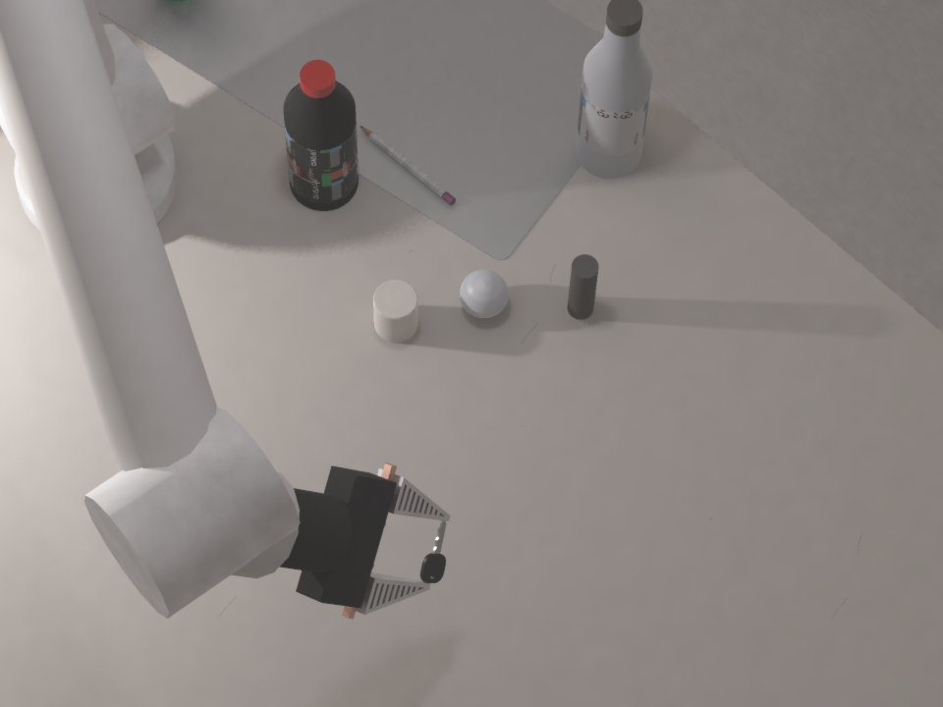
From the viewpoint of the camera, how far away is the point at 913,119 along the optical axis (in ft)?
11.305

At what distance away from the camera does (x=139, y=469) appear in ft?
6.806

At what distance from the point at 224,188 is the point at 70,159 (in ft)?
1.576

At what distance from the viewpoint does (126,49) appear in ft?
7.972

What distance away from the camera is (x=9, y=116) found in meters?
2.124

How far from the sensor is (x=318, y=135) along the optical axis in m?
2.447

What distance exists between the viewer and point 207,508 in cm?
205.6

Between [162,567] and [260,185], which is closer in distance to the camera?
[162,567]

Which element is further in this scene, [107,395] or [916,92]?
[916,92]

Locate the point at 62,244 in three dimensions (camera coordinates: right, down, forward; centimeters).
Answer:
(-29.9, -8.0, 210.1)

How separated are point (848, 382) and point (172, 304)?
0.677 m

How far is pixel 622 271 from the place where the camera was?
254.3cm

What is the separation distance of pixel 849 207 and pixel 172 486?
151.2 cm

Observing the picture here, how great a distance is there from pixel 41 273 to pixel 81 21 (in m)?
0.444

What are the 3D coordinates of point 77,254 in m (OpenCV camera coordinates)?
(-0.288, -0.072, 2.094)

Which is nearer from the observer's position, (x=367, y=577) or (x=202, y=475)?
(x=202, y=475)

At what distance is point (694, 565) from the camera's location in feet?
7.946
